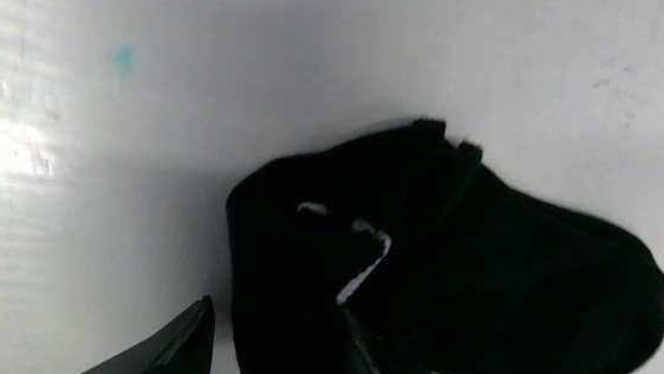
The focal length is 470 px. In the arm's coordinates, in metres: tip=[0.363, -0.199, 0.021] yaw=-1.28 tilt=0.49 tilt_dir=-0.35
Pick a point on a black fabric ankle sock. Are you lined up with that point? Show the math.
Black fabric ankle sock: pixel (497, 284)
Where the gripper would land: (273, 313)
Gap right in the image: about 0.085 m
Gap up in the image: about -0.005 m (measured parallel to the ground, though from here the point appears above the landing spot)
Image right, in the arm's axes = (cos(yaw), sin(yaw)) = (cos(-1.28), sin(-1.28)) = (0.287, -0.958)
Image up, in the arm's axes = (-sin(yaw), cos(yaw)) = (0.958, 0.287)
Move = gap right * image right + gap up * image up = 0.085 * (0.287, -0.958) + (-0.005) * (0.958, 0.287) = (0.020, -0.083) m
Goal = tip + move = (0.363, -0.199) + (0.020, -0.083) = (0.383, -0.282) m
Length of the move = sqrt(0.020^2 + (-0.083)^2) = 0.085 m
Lined up (within 0.02 m)? 0.085 >= 0.02, so no
